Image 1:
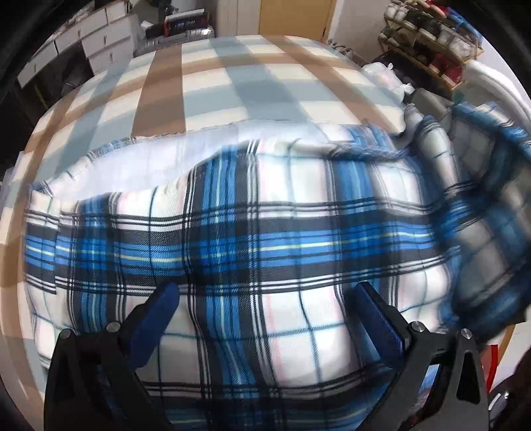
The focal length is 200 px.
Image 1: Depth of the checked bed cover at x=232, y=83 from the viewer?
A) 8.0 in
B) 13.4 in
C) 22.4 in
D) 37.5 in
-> A
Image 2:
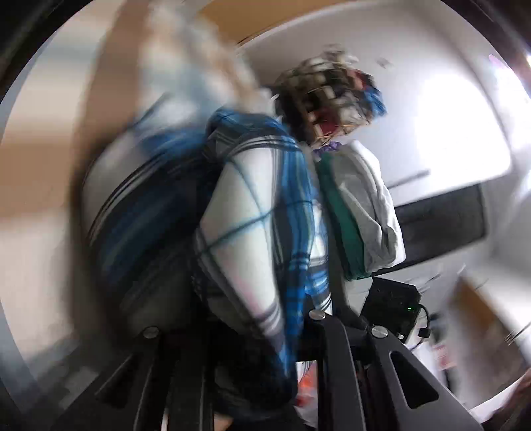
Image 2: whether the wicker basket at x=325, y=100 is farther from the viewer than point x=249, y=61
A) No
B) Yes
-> A
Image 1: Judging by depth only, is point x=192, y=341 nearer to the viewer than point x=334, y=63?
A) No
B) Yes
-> B
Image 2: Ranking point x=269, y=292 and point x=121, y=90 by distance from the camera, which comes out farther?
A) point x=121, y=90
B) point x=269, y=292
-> A
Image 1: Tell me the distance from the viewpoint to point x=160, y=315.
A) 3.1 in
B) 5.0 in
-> A
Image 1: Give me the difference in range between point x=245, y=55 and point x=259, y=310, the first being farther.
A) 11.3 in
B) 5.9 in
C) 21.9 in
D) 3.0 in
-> B
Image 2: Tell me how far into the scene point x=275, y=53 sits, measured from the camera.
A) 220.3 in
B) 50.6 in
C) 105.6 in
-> B
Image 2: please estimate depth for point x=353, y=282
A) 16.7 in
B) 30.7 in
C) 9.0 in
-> A
